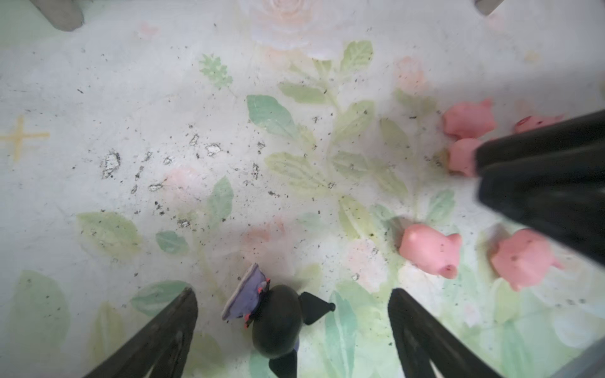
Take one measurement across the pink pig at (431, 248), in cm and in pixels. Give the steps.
True size: about 3.0 cm
Edges: (425, 271), (436, 231)
Size in pixels = sqrt((436 - 425)^2 + (271 - 231)^2) = 41 px
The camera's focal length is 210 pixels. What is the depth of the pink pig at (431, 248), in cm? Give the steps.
Depth = focal length * true size / size in pixels = 210 * 3.0 / 41 = 15.4 cm
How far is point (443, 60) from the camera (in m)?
0.245
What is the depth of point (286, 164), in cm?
17.7
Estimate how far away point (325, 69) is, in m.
0.209
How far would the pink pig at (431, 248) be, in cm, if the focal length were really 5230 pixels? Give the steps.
Depth = focal length * true size / size in pixels = 5230 * 3.0 / 41 = 382.7 cm
